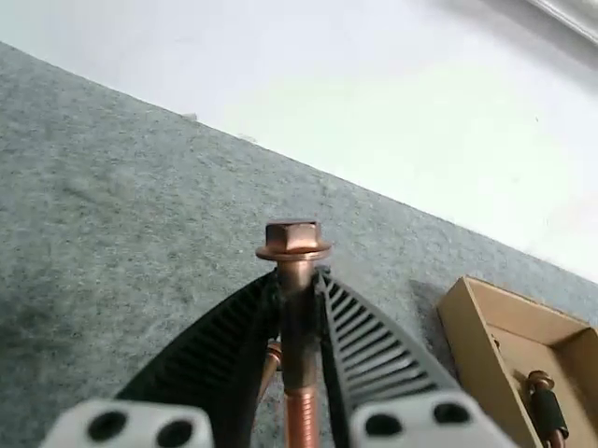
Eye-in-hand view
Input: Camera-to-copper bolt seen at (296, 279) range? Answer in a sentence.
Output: The z-distance from the camera to the copper bolt seen at (296, 279) is 118 millimeters.
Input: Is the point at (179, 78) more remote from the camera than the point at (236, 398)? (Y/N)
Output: Y
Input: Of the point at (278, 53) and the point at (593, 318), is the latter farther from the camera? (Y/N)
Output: Y
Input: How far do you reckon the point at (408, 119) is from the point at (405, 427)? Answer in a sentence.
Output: The 3D distance between the point at (408, 119) and the point at (405, 427) comes to 429 millimeters.
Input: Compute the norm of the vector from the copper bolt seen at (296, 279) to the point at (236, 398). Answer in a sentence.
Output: The copper bolt seen at (296, 279) and the point at (236, 398) sit about 40 millimeters from each other.
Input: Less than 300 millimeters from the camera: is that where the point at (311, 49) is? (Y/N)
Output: N
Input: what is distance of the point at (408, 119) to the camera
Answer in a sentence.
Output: The estimated depth of the point at (408, 119) from the camera is 458 millimeters.
